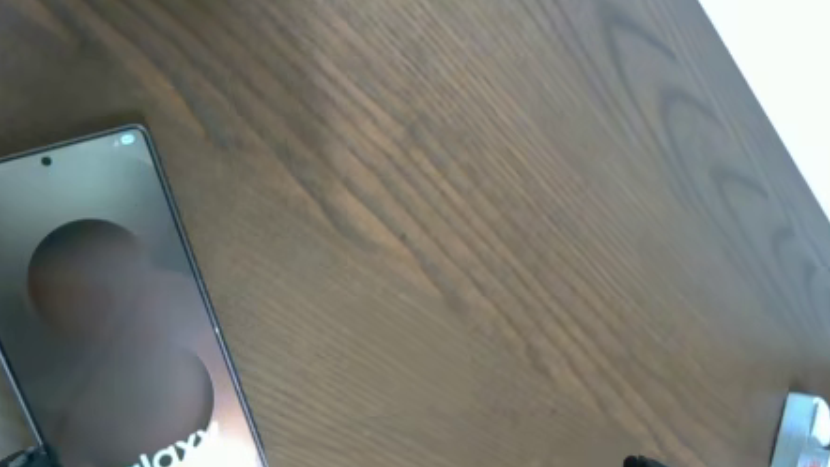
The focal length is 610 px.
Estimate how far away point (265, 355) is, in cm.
28.6
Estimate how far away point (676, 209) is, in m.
0.50
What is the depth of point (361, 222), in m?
0.32
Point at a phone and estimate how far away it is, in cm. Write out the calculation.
Pixel: (57, 214)
Endpoints: (9, 380), (208, 295)
Size in the image = √((208 − 9)² + (380 − 295)²) = 216 px
Physical size ≈ 7.9 cm
Distance from the camera = focal length × physical size ÷ size in the image = 610 × 7.9 ÷ 216 = 22.3 cm
